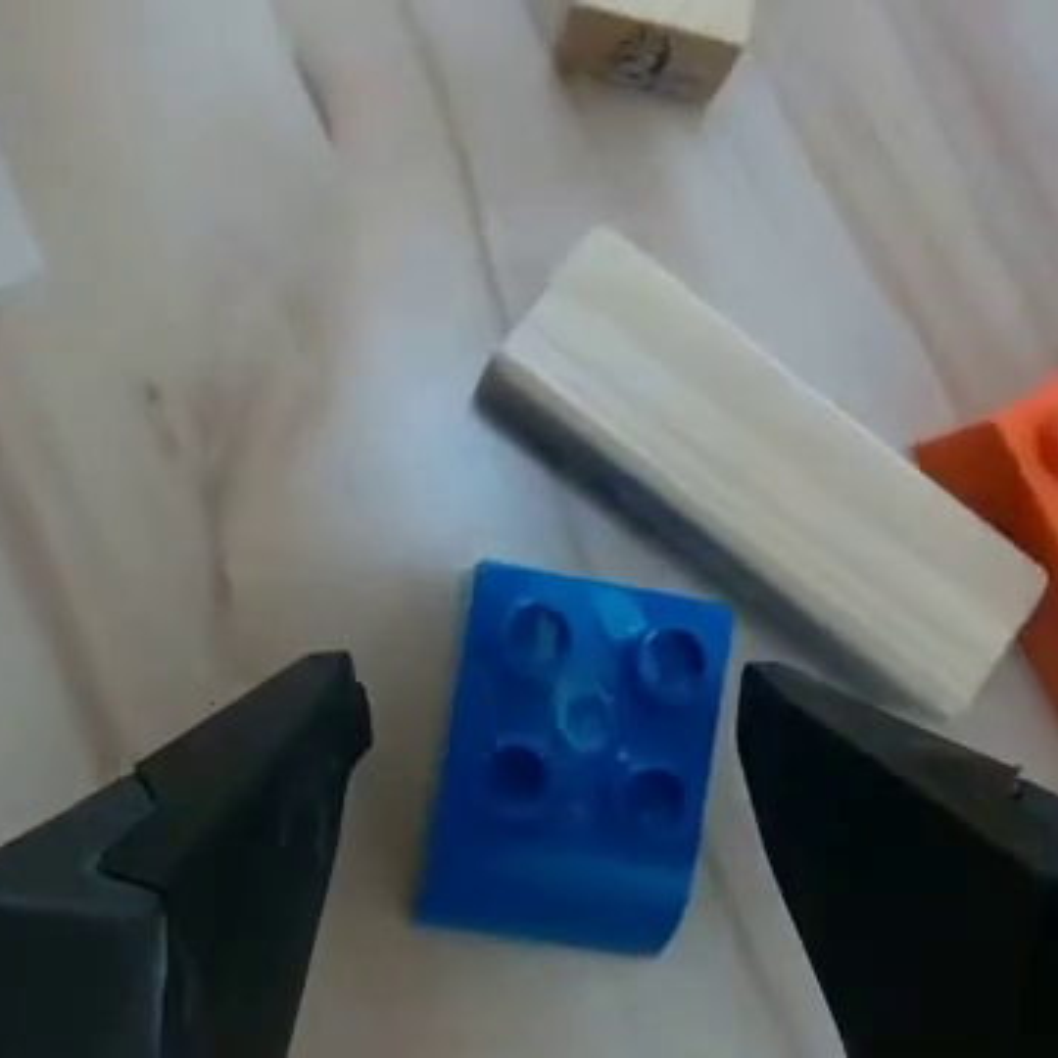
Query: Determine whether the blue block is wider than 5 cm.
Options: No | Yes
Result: No
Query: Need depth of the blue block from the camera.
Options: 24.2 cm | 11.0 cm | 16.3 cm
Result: 11.0 cm
